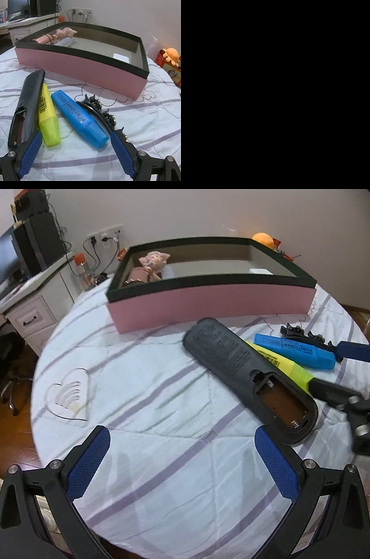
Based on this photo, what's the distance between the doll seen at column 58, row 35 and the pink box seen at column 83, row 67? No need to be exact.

17cm

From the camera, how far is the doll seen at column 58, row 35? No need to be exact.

27cm

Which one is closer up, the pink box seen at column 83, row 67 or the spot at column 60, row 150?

the spot at column 60, row 150

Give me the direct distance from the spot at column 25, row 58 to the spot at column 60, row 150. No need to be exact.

21cm

